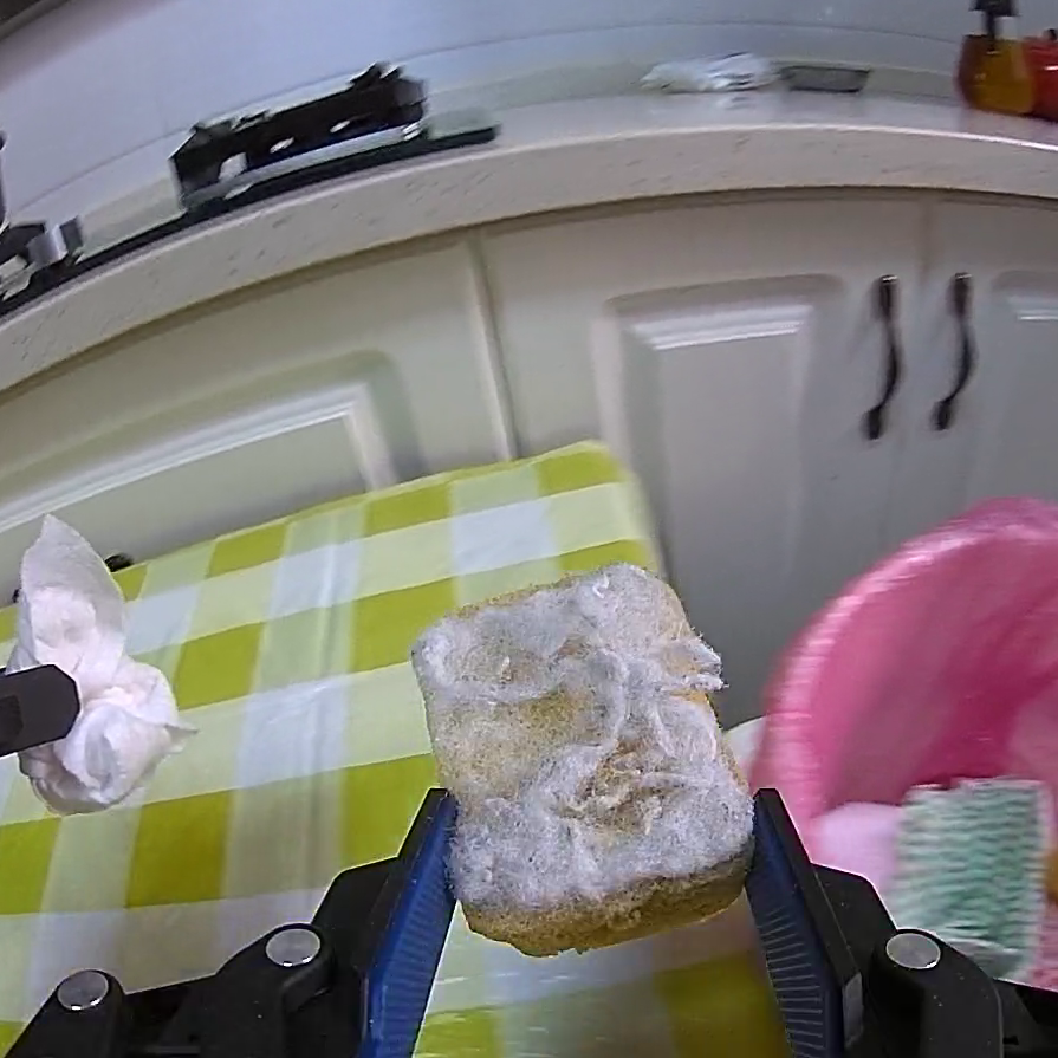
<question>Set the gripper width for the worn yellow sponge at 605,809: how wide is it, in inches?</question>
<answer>1.7 inches</answer>
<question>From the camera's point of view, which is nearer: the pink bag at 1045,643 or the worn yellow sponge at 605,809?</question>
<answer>the worn yellow sponge</answer>
